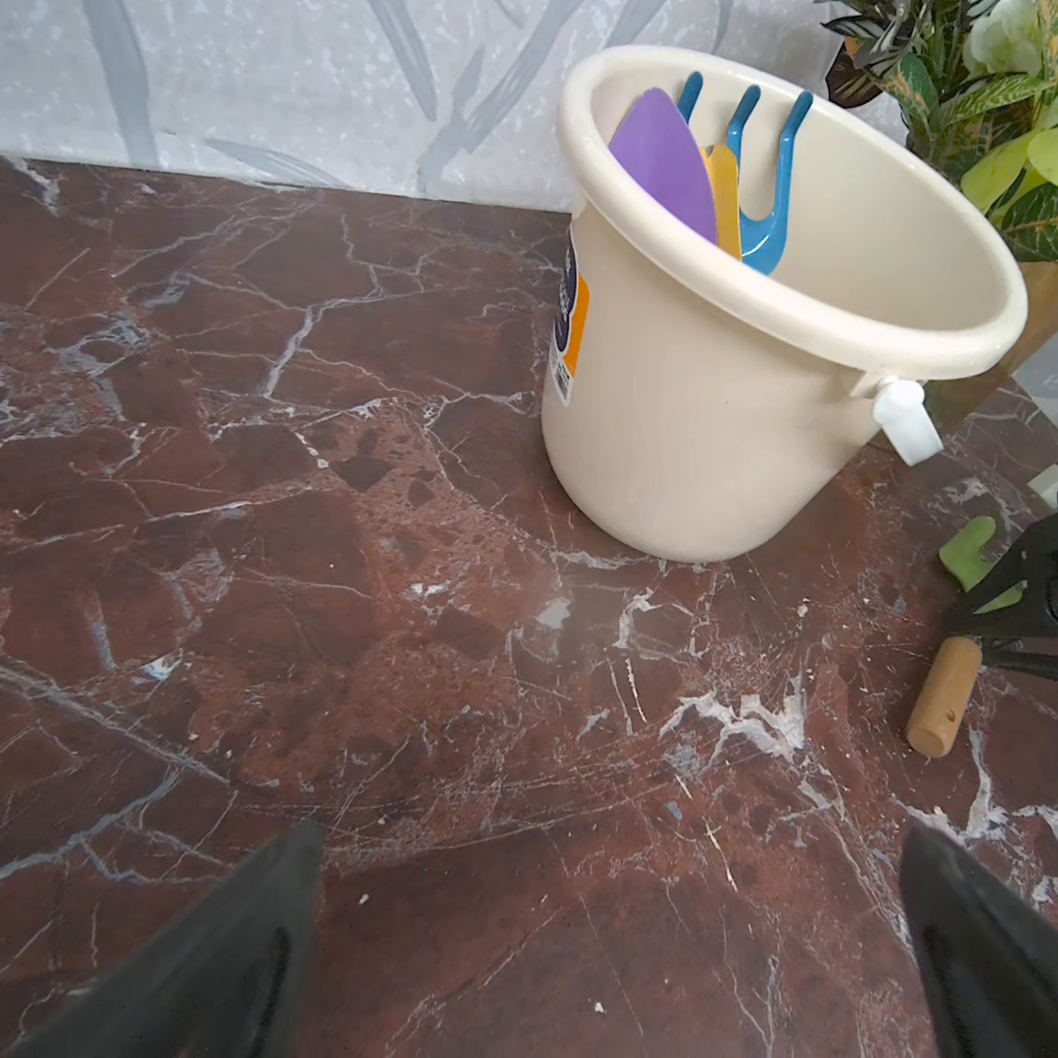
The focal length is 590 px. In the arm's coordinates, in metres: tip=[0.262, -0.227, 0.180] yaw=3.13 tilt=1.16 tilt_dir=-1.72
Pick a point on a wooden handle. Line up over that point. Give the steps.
Wooden handle: at (946, 692)
Going straight down, the gripper lands at: (469, 956)
Gap right in the image ≈ 0.248 m
Gap up in the image ≈ 0.118 m
Image right, in the arm's axes = (cos(yaw), sin(yaw)) = (cos(3.13), sin(3.13)) = (-1.000, 0.012)
Image up, in the arm's axes = (-sin(yaw), cos(yaw)) = (-0.012, -1.000)
Move = gap right × image right + gap up × image up = 0.248 × (-1.000, 0.012) + 0.118 × (-0.012, -1.000) = (-0.249, -0.115) m
Goal = tip + move = (0.262, -0.227) + (-0.249, -0.115) = (0.013, -0.342) m
Distance to move = √((-0.249)² + (-0.115)²) = 0.274 m
Lined up before moving (within 0.02 m)? 0.274 ≥ 0.02, so no
